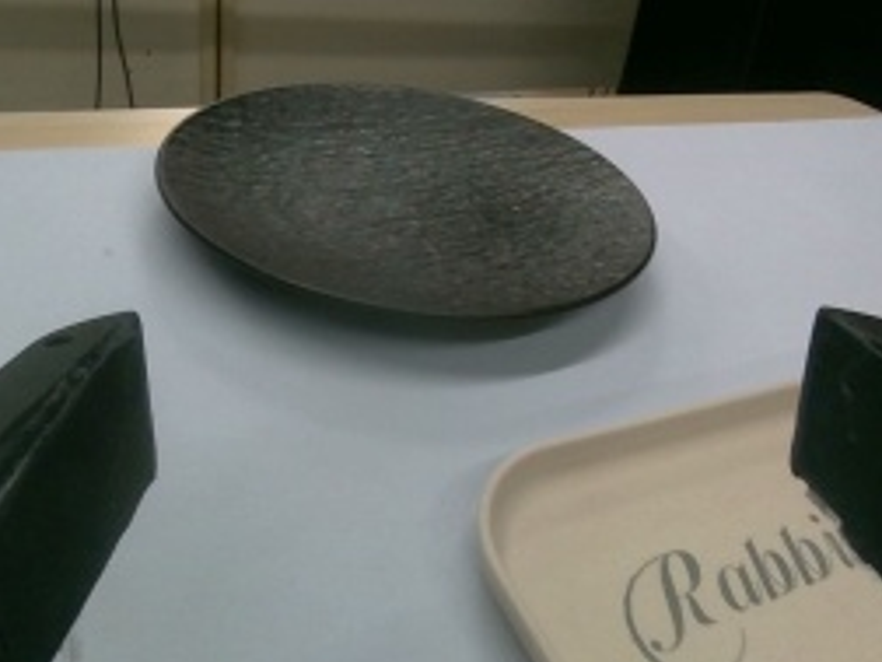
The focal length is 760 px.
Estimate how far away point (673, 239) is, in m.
0.36
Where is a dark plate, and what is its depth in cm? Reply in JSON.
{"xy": [397, 197], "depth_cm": 33.7}
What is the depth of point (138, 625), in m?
0.17
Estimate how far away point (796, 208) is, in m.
0.41
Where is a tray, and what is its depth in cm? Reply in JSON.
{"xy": [694, 604], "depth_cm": 18.9}
